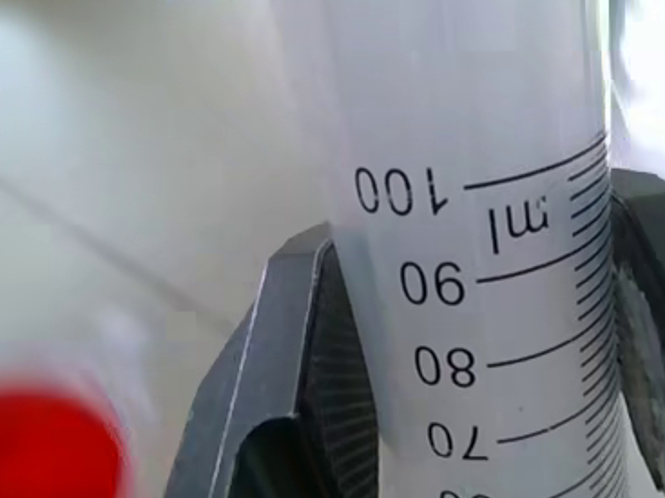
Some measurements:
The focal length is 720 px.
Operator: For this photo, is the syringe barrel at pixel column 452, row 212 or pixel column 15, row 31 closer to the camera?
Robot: The syringe barrel at pixel column 452, row 212
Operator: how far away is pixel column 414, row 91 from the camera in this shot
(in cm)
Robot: 6.8 cm
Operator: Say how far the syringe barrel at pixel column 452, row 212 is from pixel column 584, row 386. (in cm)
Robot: 2.8 cm
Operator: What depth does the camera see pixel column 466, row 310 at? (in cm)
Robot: 7.6 cm
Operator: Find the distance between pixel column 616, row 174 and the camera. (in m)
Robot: 0.083 m
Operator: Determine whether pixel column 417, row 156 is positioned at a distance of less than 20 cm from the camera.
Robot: Yes
